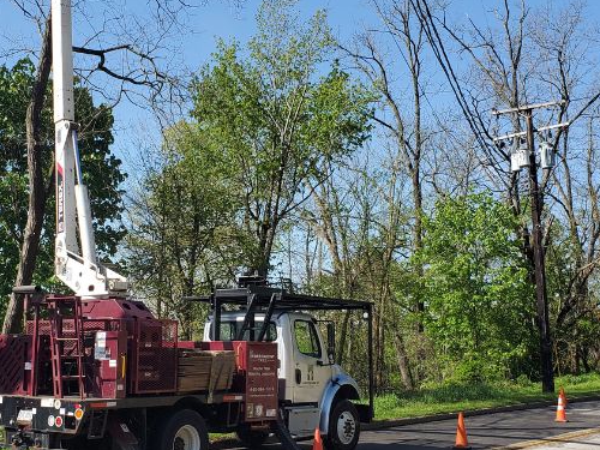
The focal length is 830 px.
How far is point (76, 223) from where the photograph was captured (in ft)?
36.3

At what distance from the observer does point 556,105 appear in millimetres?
31020

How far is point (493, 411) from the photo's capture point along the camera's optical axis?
2470 cm

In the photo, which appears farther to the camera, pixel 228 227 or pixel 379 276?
pixel 379 276

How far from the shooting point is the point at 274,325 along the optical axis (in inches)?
539

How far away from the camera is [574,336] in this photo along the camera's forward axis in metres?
46.7

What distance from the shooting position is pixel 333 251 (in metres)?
38.6

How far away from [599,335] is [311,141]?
26.7 meters

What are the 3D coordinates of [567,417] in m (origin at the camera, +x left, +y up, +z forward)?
(-6.94, -5.03, 22.49)

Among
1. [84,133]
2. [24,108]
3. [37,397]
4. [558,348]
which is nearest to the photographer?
[37,397]

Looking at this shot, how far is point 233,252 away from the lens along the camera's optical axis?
99.3 feet

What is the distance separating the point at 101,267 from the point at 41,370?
158cm

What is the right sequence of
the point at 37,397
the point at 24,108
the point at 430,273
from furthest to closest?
the point at 430,273 → the point at 24,108 → the point at 37,397

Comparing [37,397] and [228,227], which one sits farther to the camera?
[228,227]

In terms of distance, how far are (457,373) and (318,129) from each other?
11.7m

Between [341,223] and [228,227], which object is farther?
[341,223]

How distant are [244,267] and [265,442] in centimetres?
1551

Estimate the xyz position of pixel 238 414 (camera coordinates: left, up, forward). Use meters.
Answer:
(0.92, -2.79, 12.21)

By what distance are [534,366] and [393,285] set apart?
8.66 m

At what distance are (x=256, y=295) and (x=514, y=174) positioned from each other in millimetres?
23840

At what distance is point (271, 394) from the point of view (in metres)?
12.7

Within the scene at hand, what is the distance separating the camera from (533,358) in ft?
134

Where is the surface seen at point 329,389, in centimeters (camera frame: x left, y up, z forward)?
(-48, -276, 1408)
